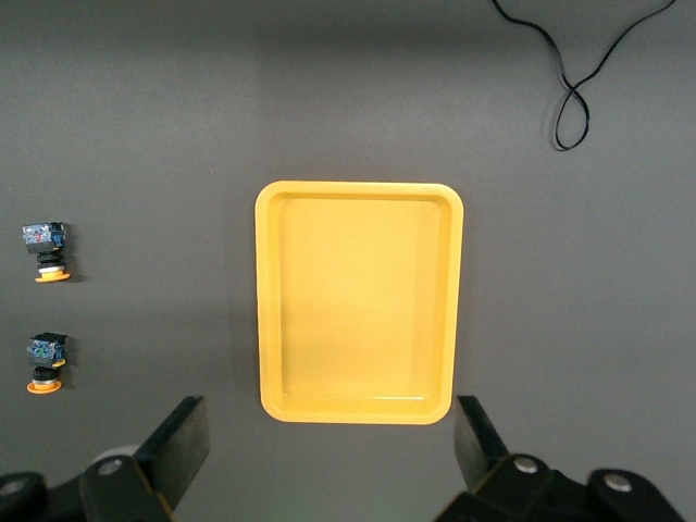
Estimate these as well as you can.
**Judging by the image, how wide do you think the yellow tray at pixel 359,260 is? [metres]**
Approximately 0.265 m.

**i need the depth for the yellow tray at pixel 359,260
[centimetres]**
The depth is 57.5 cm.

